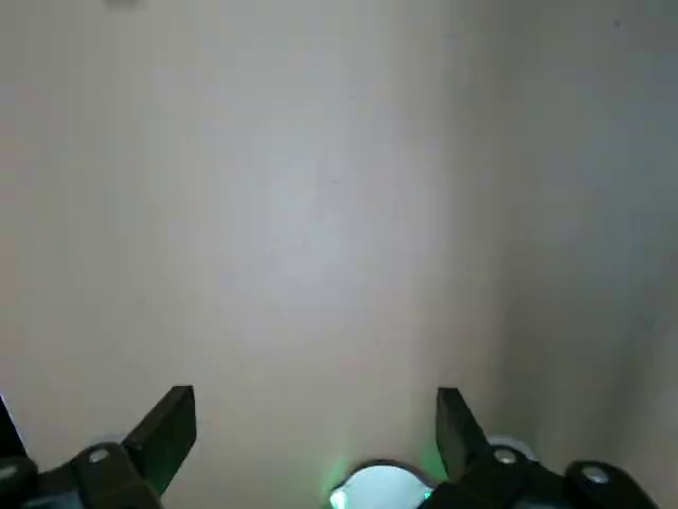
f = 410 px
Prompt: What's the camera depth reading for the spot at [527, 422] (centimeters)?
Response: Close to 64.5 centimeters.

Prompt: distance camera the spot at [640, 305]
Give it in centimeters.
Response: The camera is 56.3 centimeters from the spot at [640, 305].

Prompt: Of the spot at [150, 325] and the spot at [654, 188], which sits deeper in the scene?
Response: The spot at [150, 325], by depth.

